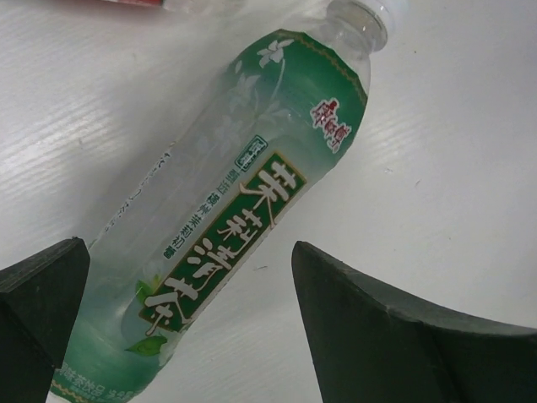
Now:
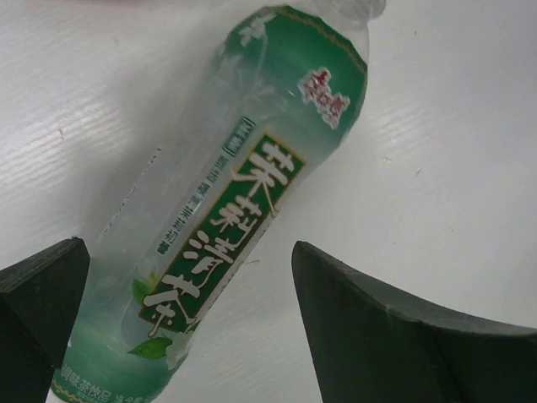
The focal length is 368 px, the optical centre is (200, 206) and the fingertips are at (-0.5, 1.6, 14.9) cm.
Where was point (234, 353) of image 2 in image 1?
[224, 352]
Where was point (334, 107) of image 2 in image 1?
[338, 135]
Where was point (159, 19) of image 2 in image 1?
[174, 37]
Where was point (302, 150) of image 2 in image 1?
[305, 171]
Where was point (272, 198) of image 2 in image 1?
[273, 212]
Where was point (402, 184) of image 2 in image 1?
[402, 194]
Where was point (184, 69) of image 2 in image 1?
[191, 84]
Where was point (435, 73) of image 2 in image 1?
[434, 89]
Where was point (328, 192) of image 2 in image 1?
[329, 201]
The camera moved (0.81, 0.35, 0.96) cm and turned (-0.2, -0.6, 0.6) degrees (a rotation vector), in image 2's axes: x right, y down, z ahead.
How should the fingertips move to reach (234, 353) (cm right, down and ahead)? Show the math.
In image 1: (224, 352)
Lens distortion: small
Without the rotation = (224, 352) rotated by (0.2, 0.6, -0.6) degrees = (229, 350)
Shift in x = 229 - 234 = -5 px, too small to triangulate
Depth ≈ 22.4 cm
Right of the camera = (x - centre x) × depth / focal length = (234 - 200) × 22.4 / 368 = 2.1 cm
Down from the camera = (y - centre y) × depth / focal length = (353 - 206) × 22.4 / 368 = 8.9 cm
From the fingertips = (right, down, depth) - fingertips = (2.1, 8.9, 22.4) - (-0.5, 1.6, 14.9) = (2.6, 7.3, 7.5) cm
Between the fingers? no
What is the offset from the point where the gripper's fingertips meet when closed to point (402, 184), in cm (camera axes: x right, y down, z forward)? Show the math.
In image 1: (402, 194)
Lens distortion: small
Without the rotation = (402, 194) rotated by (0.2, 0.6, -0.6) degrees = (407, 190)
Shift in y = 190 - 184 = 6 px, too small to triangulate
Depth ≈ 21.3 cm
Right of the camera = (x - centre x) × depth / focal length = (402 - 200) × 21.3 / 368 = 11.7 cm
Down from the camera = (y - centre y) × depth / focal length = (184 - 206) × 21.3 / 368 = -1.3 cm
From the fingertips = (right, down, depth) - fingertips = (11.7, -1.3, 21.3) - (-0.5, 1.6, 14.9) = (12.2, -2.9, 6.4) cm
Between the fingers? no
